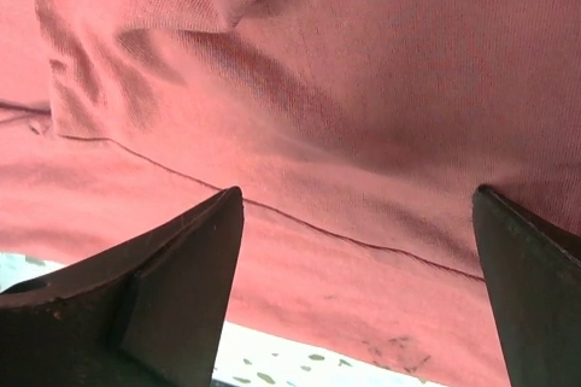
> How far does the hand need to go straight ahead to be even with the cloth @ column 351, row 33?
1.8 centimetres
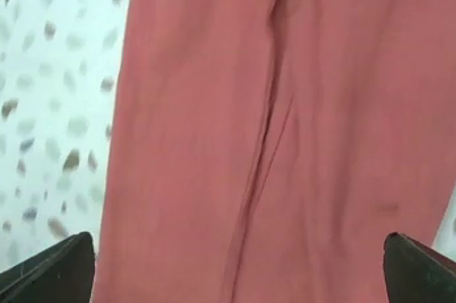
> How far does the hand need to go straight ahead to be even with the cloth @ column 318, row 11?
20.2 centimetres
